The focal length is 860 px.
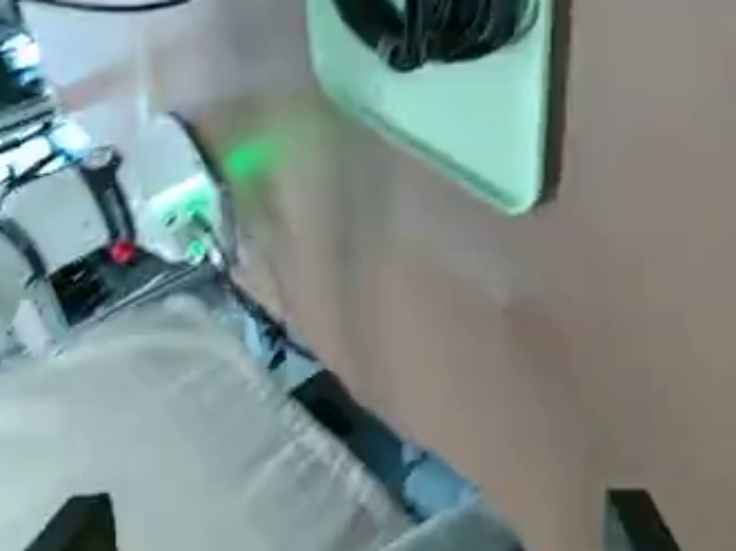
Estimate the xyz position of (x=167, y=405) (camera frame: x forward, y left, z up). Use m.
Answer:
(1.864, 0.418, -0.269)

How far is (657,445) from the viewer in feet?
2.101

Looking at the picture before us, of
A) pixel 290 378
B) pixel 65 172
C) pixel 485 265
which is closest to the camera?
pixel 485 265

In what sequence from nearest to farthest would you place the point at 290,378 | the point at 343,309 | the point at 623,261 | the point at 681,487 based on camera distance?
the point at 623,261 → the point at 681,487 → the point at 343,309 → the point at 290,378

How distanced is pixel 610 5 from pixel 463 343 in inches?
15.75

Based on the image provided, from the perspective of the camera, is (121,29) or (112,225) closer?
(112,225)

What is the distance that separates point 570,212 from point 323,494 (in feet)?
3.951

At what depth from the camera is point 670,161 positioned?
49.4 cm

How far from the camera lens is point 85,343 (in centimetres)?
201.0

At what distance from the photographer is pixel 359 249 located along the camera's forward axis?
89.7cm

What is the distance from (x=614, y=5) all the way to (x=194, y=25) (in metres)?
0.618

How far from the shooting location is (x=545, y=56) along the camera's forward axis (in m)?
0.525

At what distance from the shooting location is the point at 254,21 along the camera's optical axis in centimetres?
84.5

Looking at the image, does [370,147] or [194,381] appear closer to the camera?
[370,147]

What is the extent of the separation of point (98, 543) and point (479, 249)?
58.7 cm

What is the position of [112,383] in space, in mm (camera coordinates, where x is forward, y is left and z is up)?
(1921, 551, -229)

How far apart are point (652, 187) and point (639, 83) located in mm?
68

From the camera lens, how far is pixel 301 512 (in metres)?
1.659

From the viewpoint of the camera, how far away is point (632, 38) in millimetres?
471

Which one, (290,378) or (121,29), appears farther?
(290,378)

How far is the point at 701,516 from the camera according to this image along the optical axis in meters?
0.636

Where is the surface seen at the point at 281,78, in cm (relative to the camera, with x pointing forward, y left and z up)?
(85.3, 8.6, 19.8)

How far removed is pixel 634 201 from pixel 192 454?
4.588 feet
